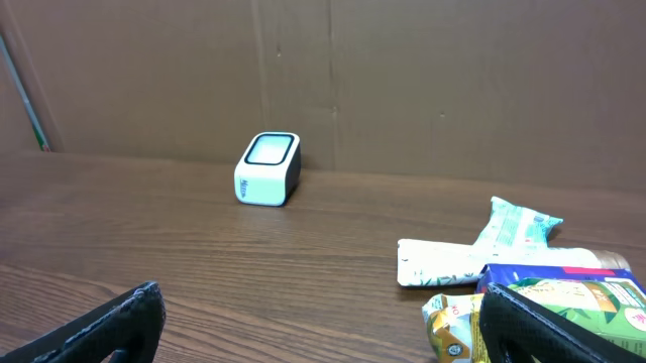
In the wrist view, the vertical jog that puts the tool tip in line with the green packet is 8.5 cm down.
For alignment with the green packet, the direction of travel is right.
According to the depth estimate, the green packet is 20.3 cm from the camera.
